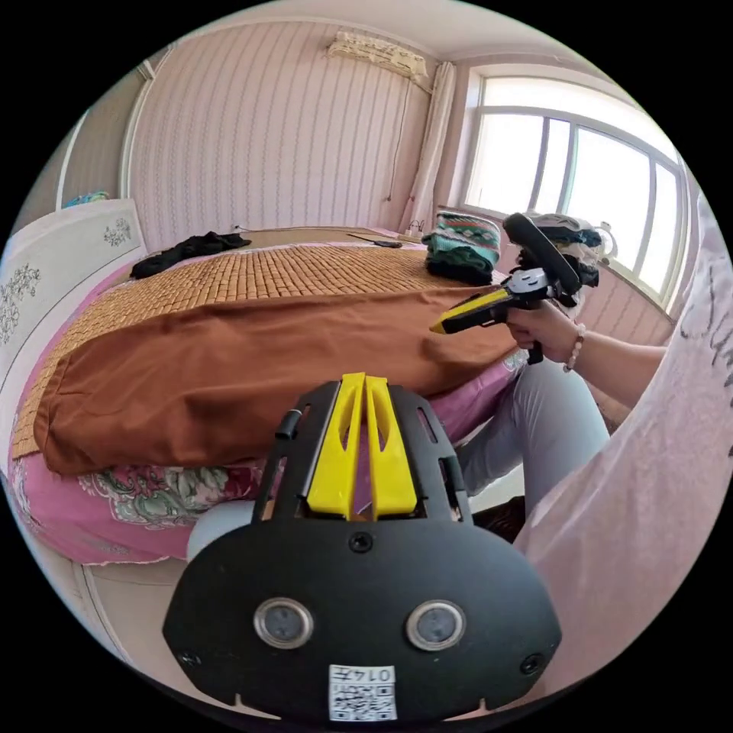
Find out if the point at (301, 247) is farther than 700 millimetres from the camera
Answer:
Yes.
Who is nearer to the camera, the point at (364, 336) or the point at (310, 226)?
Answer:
The point at (364, 336).
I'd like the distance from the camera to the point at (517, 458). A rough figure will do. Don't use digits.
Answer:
Four hundred sixty-one millimetres.
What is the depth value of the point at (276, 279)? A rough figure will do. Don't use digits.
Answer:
Five hundred forty-eight millimetres.
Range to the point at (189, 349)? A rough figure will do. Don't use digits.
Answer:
Two hundred thirty-four millimetres.
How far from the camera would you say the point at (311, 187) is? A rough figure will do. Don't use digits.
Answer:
One thousand five hundred four millimetres.
